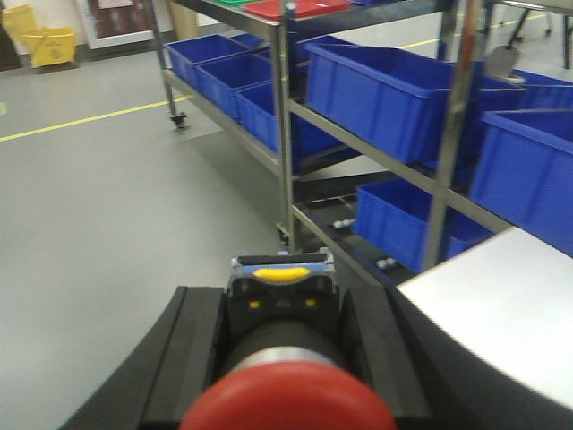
Q: the camera and pixel <85, 213> more than 1 m apart? Answer yes or no.
A: Yes.
Q: Camera distance of pixel <335, 364>?
A: 0.10 m.
Q: Measure the straight-line distance from pixel <385, 256> to pixel <141, 136>.
A: 1.91 m.
Q: So how far away from us is pixel <141, 136> in this picture?
A: 2.83 m.
Q: Depth to pixel <431, 278>, please.
A: 0.63 m.
